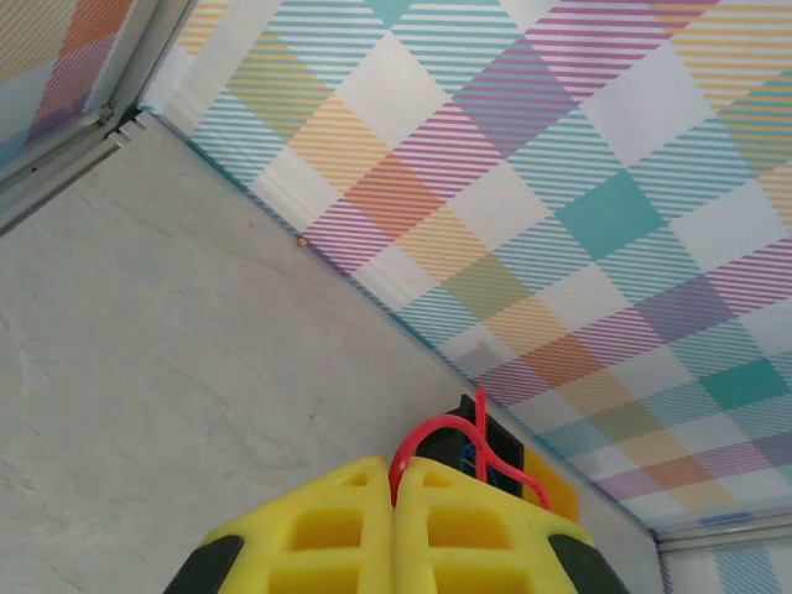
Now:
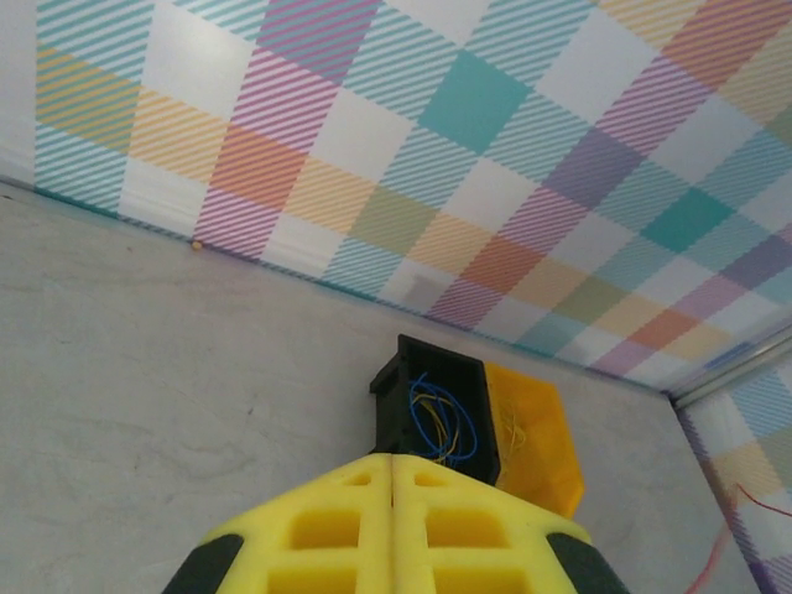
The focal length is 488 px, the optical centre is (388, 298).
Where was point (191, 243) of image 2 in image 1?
[298, 238]
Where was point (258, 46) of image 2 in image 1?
[452, 100]
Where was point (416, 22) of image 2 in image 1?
[596, 134]
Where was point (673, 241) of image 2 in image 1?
[724, 398]
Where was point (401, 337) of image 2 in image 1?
[464, 396]
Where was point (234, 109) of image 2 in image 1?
[402, 142]
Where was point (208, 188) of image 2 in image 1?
[340, 198]
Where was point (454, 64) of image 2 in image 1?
[610, 179]
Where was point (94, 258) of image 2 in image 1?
[221, 222]
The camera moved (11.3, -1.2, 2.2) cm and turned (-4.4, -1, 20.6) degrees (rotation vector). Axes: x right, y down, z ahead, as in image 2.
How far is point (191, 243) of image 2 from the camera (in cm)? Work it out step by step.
Same point in image 1: (298, 238)
Lens distortion: small
Without the rotation = (298, 238) rotated by (4.4, 1, -20.6) degrees = (284, 235)
Shift in x = 284 - 191 = 93 px
Pixels from centre = 284 - 388 = -104 px
Depth = (focal length * move right - pixels from centre * move ahead) / shift = (488 * 11.3 - (-104) * 2.2) / 93 = (5514.4 - (-228.8)) / 93 = 5743.2 / 93 = 61.8 cm
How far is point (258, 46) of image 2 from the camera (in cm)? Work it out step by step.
Same point in image 1: (452, 100)
Lens distortion: small
Without the rotation = (452, 100) rotated by (4.4, 1, -20.6) degrees = (380, 43)
Shift in x = 380 - 258 = 122 px
Pixels from centre = 380 - 388 = -8 px
Depth = (focal length * move right - pixels from centre * move ahead) / shift = (488 * 11.3 - (-8) * 2.2) / 122 = (5514.4 - (-17.6)) / 122 = 5532 / 122 = 45.3 cm
